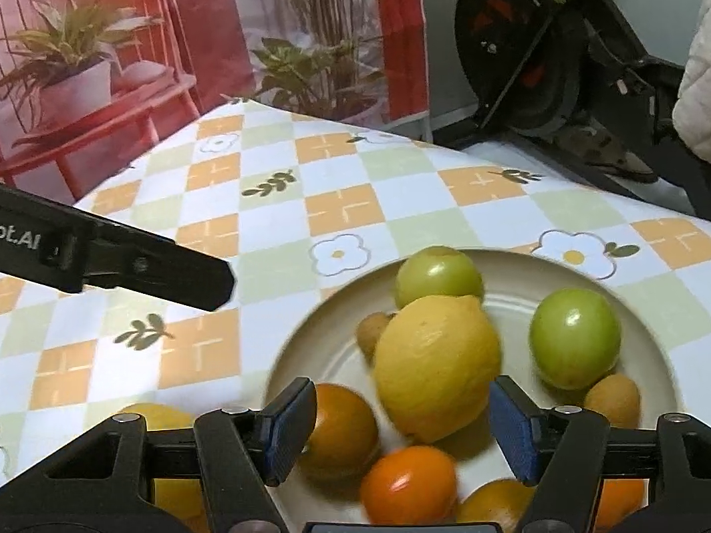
**in the image, relative to the lemon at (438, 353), is the brown fruit at (616, 395) left or right? Format: JSON**
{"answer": "right"}

**The greener fruit at (575, 332) stays where it is. Does the plate at (323, 350) need to be moved left or right to reach it? Format: JSON**
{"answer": "right"}

**The gripper's maximum opening is 3 centimeters. Is the lemon too wide to go between the fingers? Format: JSON**
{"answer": true}

